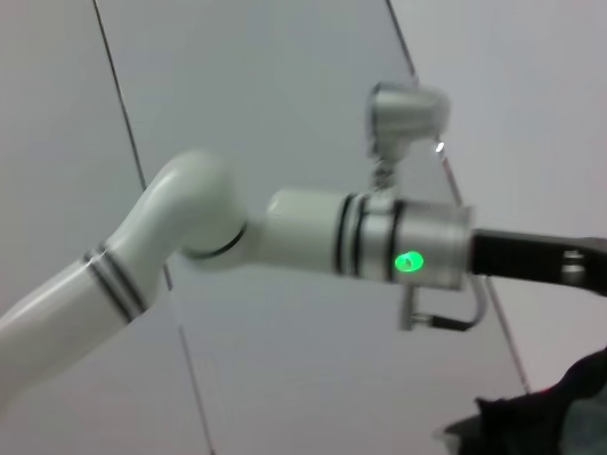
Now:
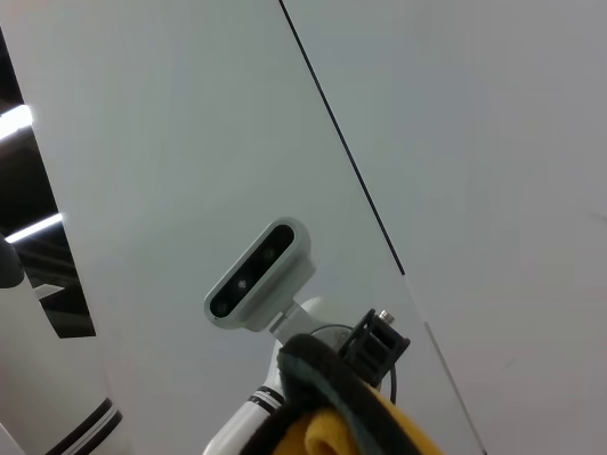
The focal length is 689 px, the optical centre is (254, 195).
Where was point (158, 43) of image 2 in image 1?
out of view
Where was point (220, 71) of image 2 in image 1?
[4, 19]
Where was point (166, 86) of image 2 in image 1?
out of view
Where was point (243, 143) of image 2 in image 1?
[16, 96]
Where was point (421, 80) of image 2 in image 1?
[201, 76]
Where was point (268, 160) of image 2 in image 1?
[40, 118]
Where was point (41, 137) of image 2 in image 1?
out of view
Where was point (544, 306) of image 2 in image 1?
[272, 293]
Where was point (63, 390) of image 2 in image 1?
out of view
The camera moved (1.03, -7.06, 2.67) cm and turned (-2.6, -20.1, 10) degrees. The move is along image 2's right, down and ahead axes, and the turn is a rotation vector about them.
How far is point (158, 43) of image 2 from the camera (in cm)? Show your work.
In image 1: out of view, so can't triangulate
Depth ≈ 94.5 cm
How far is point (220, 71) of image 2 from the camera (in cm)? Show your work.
In image 1: (4, 19)
Lens distortion: small
Corrected for the turn = (4, 19) rotated by (2.6, 20.1, -10) degrees = (226, 22)
Shift in y = 22 - 71 = -49 px
Pixels from centre = 22 - 195 = -173 px
Depth = (focal length · move down - pixels from centre · move ahead) / shift = (689 · (-7.06) - (-173) · 2.67) / (-49) = (-4864.34 - (-461.91)) / (-49) = -4402.43 / (-49) = 89.8 cm
